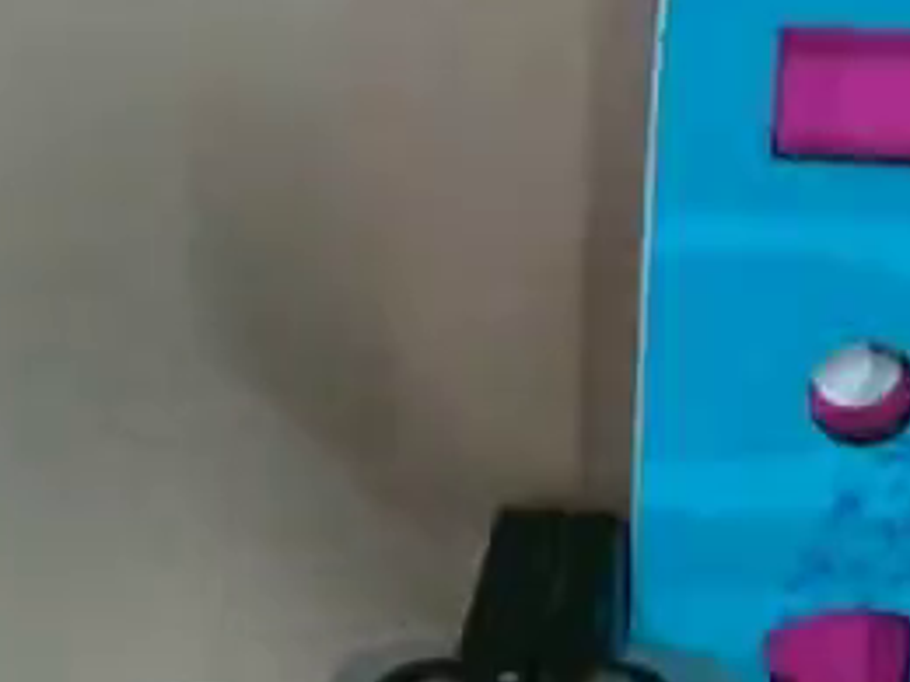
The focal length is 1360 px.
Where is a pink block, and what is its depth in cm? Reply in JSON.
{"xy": [859, 92], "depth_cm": 13.6}
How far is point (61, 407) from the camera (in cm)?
15.1
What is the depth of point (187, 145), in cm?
14.4
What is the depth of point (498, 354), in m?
0.150
